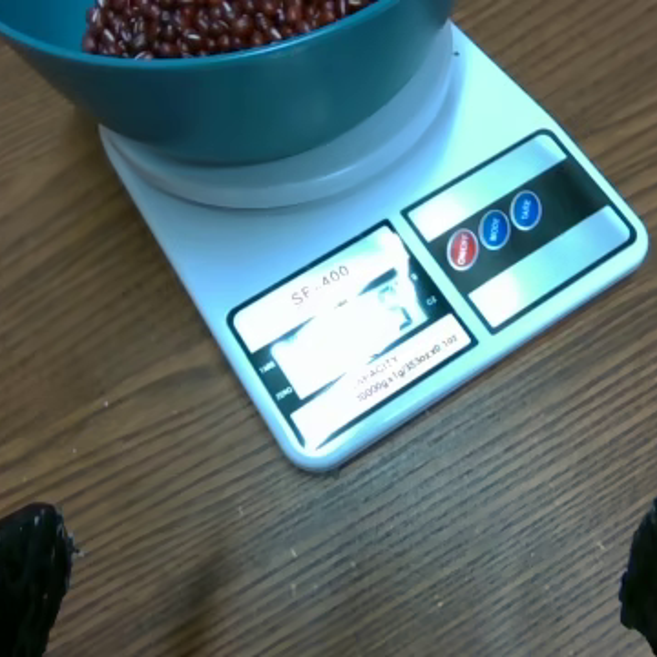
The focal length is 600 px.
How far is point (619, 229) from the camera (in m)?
0.215
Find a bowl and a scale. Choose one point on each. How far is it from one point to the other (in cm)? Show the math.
Bowl: pixel (249, 106), depth ≈ 15.9 cm
Scale: pixel (385, 254), depth ≈ 21.1 cm
Gap in the image plane ≈ 5.1 cm
Depth gap = 21.1 - 15.9 = 5.2 cm
Straight-line distance = √(gap in the image plane² + depth gap²) = √(5.1² + 5.2²) = 7.3 cm
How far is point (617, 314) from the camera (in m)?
0.219
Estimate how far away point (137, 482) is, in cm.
20.5
